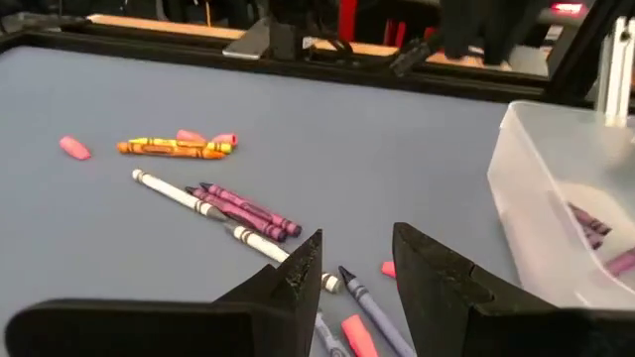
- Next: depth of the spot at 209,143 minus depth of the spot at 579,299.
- 13.6 centimetres
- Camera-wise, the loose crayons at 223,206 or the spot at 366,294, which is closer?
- the spot at 366,294
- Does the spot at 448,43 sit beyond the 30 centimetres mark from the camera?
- no
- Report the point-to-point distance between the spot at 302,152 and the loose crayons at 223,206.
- 9.7 centimetres
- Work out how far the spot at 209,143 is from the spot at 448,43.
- 20.9 centimetres
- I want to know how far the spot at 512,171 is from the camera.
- 24.0 centimetres
